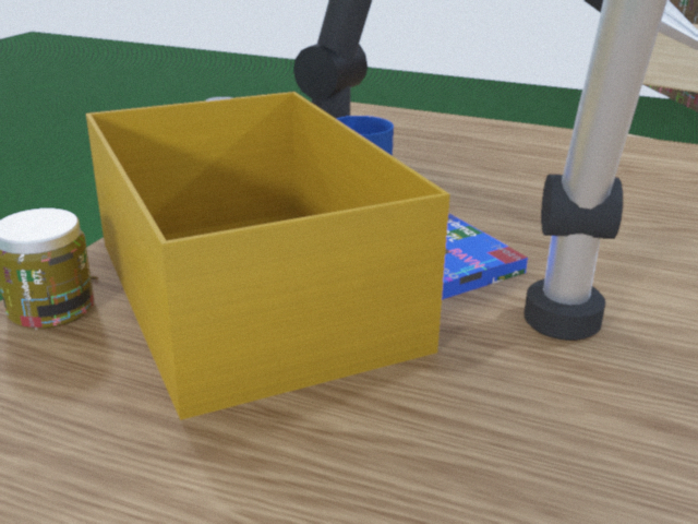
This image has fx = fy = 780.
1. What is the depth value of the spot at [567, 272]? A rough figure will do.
783 mm.
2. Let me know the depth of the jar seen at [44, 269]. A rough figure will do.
Its depth is about 773 mm.
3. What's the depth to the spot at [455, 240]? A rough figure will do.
The camera is 959 mm from the spot at [455, 240].
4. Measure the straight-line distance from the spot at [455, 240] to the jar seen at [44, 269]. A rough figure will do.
approx 472 mm
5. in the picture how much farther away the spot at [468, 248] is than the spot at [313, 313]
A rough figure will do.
Depth difference is 248 mm.
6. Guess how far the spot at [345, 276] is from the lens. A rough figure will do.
I'd estimate 690 mm.
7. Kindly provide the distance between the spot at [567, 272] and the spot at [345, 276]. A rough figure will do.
Close to 242 mm.
